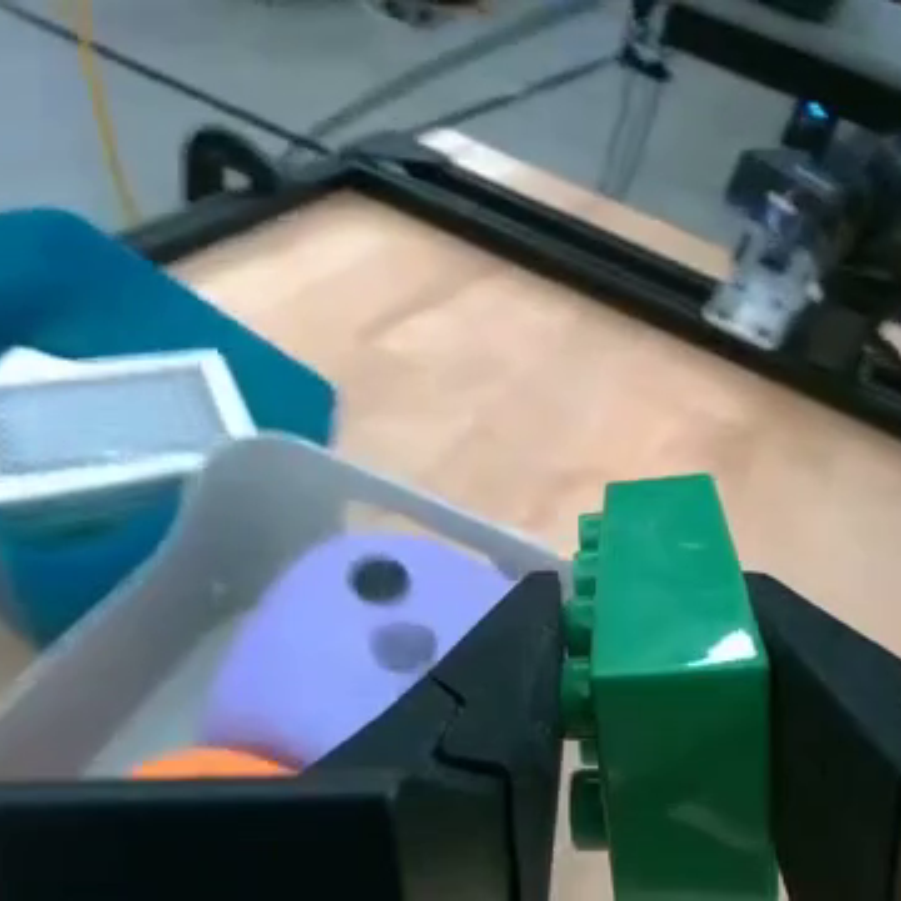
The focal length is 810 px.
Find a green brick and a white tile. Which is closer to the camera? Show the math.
Green brick: at (664, 636), depth ≈ 8.5 cm
White tile: at (96, 411), depth ≈ 28.3 cm
Depths: 8.5 < 28.3
Closer to the camera: green brick
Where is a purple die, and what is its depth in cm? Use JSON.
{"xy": [359, 624], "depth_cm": 21.6}
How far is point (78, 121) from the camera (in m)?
2.441
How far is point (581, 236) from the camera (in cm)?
61.0
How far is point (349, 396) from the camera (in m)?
0.419
